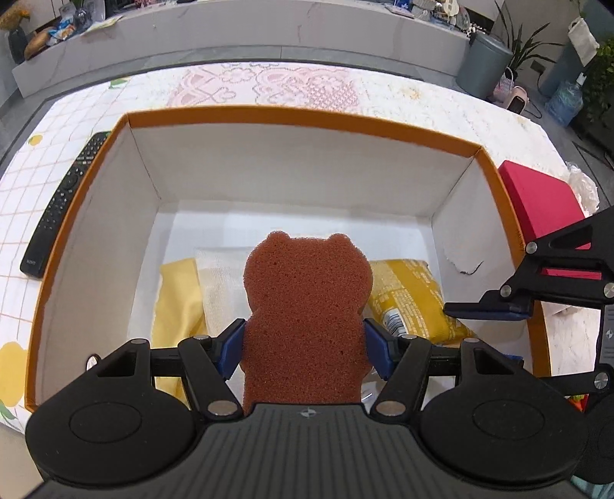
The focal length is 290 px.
Question: What's the range from the camera to point (x=438, y=194) in millimetres? A rough figure will do. Answer in a sentence.
Answer: Point (x=438, y=194) appears at a camera distance of 242 mm.

Question: Find the distance between point (x=232, y=41) and the box @ (x=292, y=115). Report lengths in millimetres. A rough figure will do. Answer in a sentence.
Answer: The straight-line distance between point (x=232, y=41) and the box @ (x=292, y=115) is 1510 mm.

Question: I need to know which of point (x=309, y=218) and point (x=205, y=122) is farther from the camera. Answer in a sentence.
Answer: Of the pair point (x=309, y=218) and point (x=205, y=122), the one farther out is point (x=309, y=218).

Question: Based on this photo, what's the distance between point (x=205, y=122) and point (x=197, y=47) in millimetres? A rough figure will do. Answer in a sentence.
Answer: Measured point to point, point (x=205, y=122) and point (x=197, y=47) are 1546 mm apart.

Question: Report the depth value at point (x=232, y=41). Report lengths in millimetres. A rough figure will do. Answer in a sentence.
Answer: The depth of point (x=232, y=41) is 1182 mm.

Question: Which of point (x=156, y=55) and the box @ (x=292, y=115) is at the greater distance from the camera? Answer in a sentence.
Answer: Given point (x=156, y=55) and the box @ (x=292, y=115), the farther one from the lens is point (x=156, y=55).

